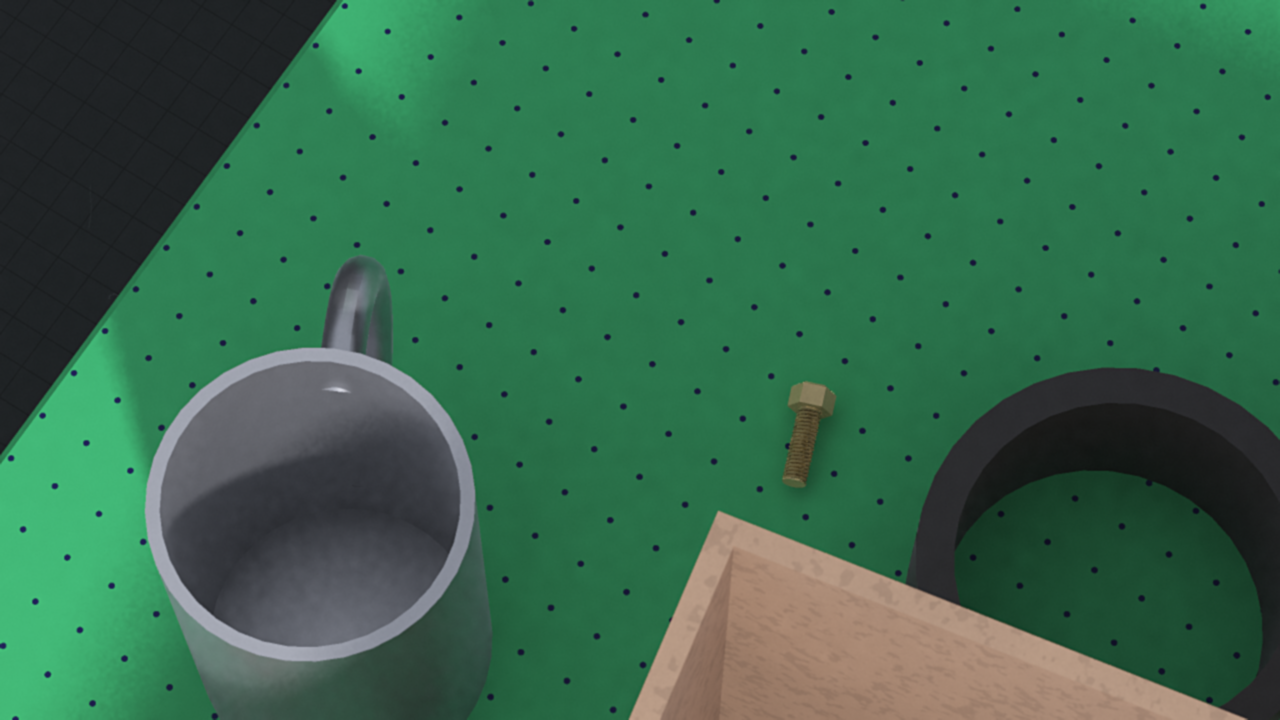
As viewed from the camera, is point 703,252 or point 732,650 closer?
point 732,650

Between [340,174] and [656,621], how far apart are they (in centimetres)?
13.7

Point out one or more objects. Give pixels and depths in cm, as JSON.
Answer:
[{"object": "bolt", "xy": [805, 428], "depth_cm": 90.0}]

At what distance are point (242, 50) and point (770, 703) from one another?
1.115 m

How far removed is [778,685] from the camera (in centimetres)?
73.6

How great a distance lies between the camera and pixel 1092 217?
92.6 cm

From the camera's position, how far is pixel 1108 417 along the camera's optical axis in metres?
0.867

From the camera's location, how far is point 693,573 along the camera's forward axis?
2.181ft

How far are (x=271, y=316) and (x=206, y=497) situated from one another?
0.089 metres

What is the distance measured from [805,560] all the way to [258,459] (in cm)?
21.5

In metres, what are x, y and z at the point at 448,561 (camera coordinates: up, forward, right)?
(-0.042, 0.786, -0.040)

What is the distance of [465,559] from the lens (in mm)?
790

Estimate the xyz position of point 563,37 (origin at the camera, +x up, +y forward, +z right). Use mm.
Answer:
(80, 942, -19)

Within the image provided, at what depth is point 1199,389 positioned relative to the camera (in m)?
0.859

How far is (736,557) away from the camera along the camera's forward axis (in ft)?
2.204

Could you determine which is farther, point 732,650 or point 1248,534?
point 1248,534

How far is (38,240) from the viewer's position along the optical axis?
5.868ft

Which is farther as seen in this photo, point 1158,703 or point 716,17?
point 716,17
